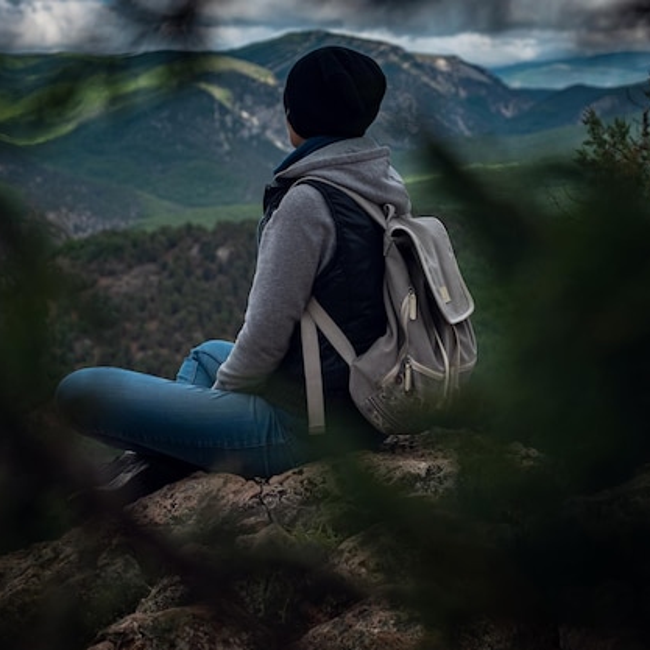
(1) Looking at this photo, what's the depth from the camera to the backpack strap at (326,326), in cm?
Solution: 293.3 centimeters.
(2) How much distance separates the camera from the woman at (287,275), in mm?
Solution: 2872 millimeters.
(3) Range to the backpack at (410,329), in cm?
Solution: 285.8 centimeters.
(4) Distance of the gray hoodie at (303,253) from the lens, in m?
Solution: 2.866 meters.
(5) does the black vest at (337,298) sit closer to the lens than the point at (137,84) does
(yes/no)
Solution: No.
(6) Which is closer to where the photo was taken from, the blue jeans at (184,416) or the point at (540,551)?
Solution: The point at (540,551).
